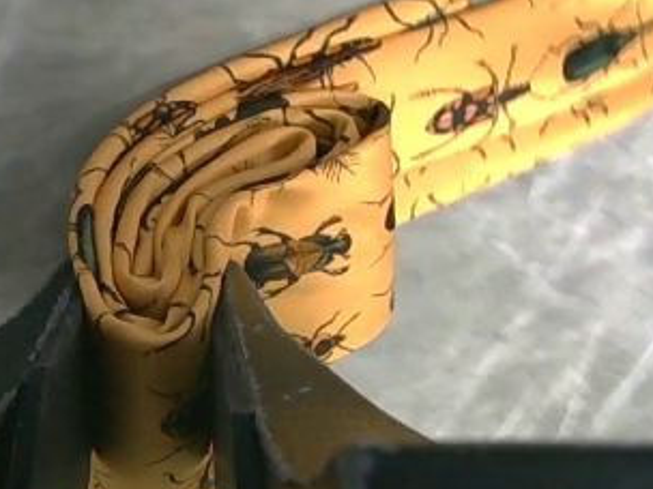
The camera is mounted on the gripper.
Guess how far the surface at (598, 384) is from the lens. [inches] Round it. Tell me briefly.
Approximately 12in.
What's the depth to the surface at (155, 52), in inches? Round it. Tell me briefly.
The depth is 6in.
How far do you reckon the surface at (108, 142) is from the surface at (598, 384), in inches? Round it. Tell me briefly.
That's roughly 9in.
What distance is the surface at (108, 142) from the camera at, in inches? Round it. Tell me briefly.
Close to 6in.
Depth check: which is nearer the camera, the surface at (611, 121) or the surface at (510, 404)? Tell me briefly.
Going with the surface at (611, 121).
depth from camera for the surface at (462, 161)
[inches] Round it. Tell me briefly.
8in from the camera.
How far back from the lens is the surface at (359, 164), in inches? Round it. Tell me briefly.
It's 6in away.
